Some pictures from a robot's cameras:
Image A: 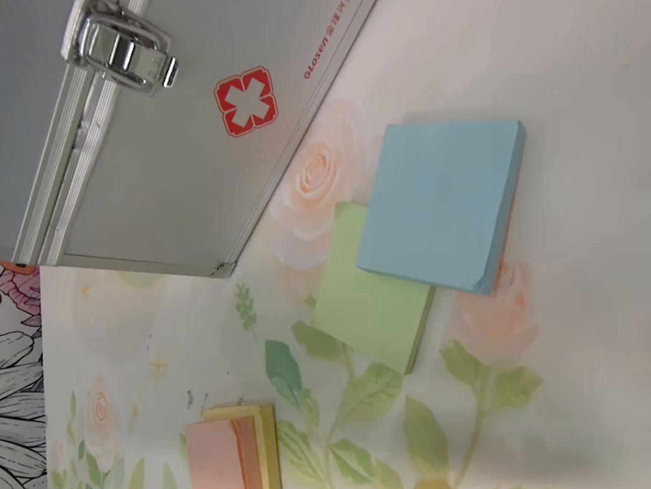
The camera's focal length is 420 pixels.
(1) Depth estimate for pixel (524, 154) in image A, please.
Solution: Close to 20.5 cm.
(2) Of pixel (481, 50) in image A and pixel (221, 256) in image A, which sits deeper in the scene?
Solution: The farther one is pixel (221, 256) in image A.
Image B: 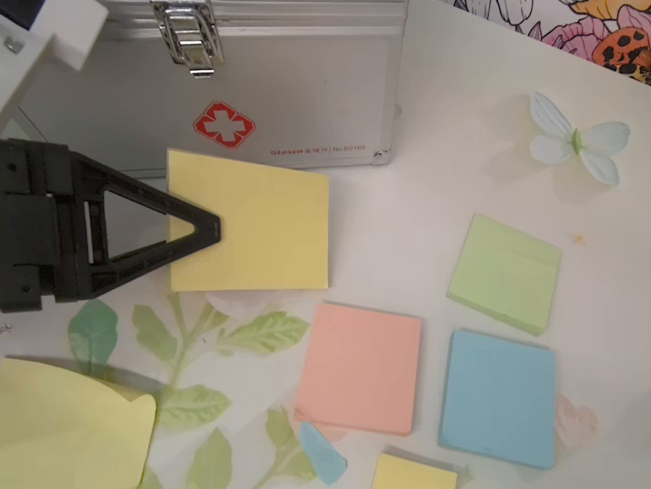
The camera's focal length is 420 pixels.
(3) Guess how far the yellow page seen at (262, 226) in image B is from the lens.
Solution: Maybe 29.8 cm.
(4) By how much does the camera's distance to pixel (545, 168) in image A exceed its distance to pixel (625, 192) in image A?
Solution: Depth difference is 2.7 cm.
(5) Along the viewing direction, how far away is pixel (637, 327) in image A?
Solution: Depth: 15.8 cm.
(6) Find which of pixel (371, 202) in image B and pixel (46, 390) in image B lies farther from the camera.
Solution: Pixel (371, 202) in image B is deeper.
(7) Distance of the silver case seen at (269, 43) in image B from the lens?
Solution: Around 26.9 cm.
